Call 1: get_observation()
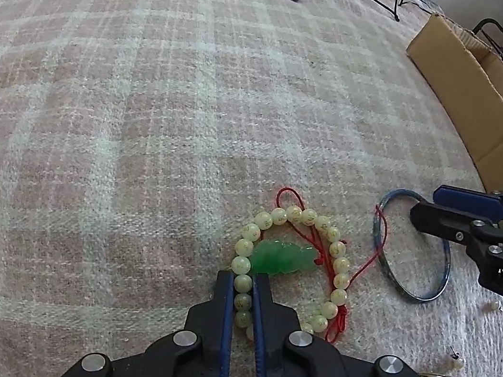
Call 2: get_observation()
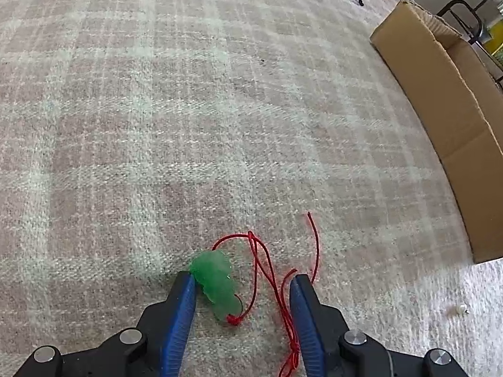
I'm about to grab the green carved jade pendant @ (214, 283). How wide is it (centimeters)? 1.4cm
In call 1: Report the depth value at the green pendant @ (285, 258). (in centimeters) 12.1cm
